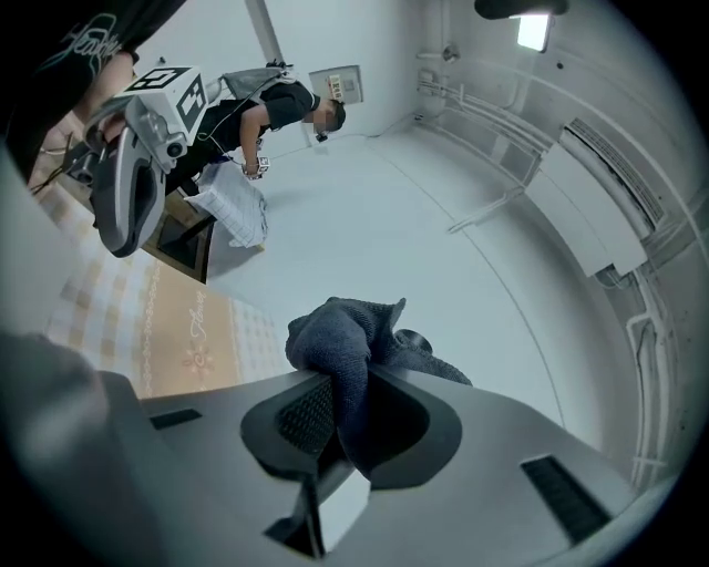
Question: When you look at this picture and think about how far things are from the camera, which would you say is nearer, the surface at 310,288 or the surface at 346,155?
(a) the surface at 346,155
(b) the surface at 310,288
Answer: (b)

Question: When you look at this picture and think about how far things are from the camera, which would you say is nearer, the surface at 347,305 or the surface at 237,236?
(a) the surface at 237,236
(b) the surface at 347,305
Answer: (b)

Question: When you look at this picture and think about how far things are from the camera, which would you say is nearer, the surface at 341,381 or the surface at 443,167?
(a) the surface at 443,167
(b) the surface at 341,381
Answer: (b)

